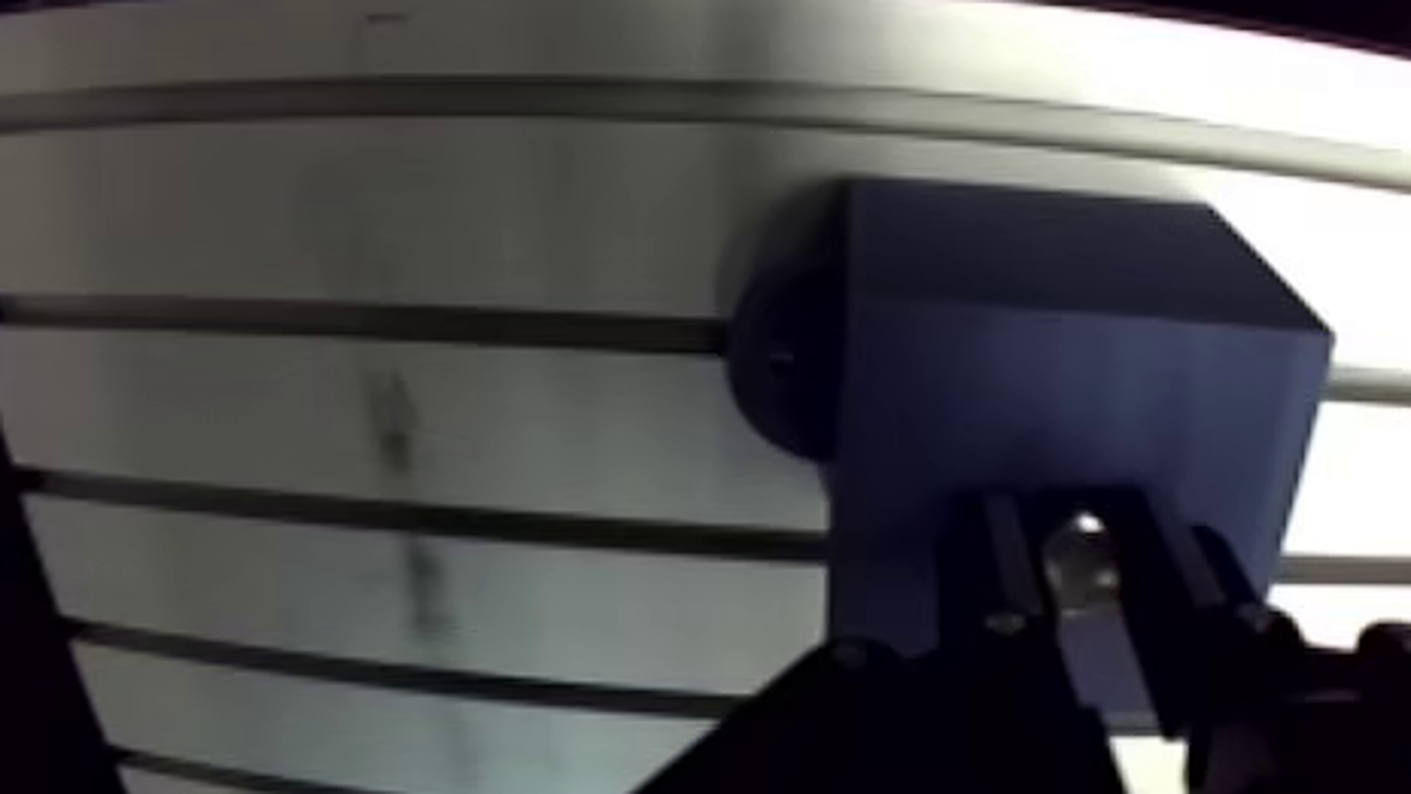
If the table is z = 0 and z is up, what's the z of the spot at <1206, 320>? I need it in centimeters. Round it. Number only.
7
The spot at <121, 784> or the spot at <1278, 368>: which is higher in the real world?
spot at <1278, 368>
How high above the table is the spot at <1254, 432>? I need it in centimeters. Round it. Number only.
7
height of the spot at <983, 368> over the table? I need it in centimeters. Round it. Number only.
7
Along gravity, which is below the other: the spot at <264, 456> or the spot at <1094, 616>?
spot at <264, 456>
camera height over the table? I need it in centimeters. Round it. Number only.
22
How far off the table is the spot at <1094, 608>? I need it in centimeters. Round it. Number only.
8
